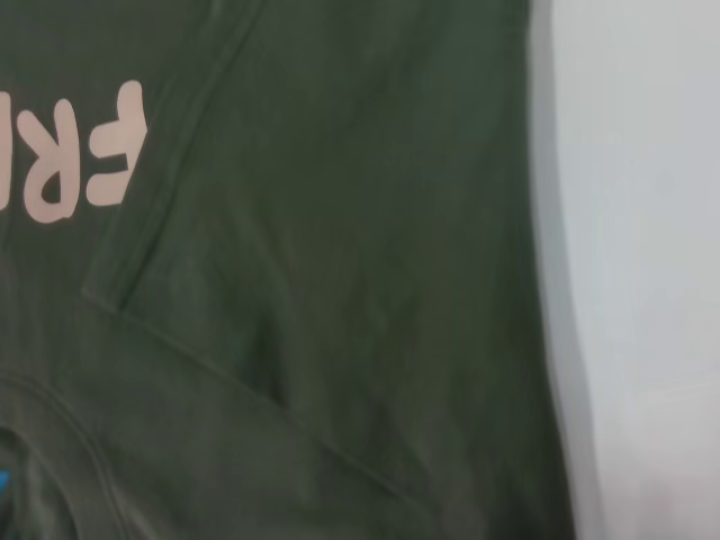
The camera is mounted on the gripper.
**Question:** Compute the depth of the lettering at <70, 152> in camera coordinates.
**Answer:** 0.291m.

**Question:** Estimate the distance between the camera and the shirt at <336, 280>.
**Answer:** 0.237m.

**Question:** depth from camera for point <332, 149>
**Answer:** 0.242m.

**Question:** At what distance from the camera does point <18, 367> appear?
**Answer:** 0.293m.

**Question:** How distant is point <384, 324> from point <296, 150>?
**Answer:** 0.072m.

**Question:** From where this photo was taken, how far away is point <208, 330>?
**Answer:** 0.257m.

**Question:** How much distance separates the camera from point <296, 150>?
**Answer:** 0.248m.

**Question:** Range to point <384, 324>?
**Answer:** 0.229m.

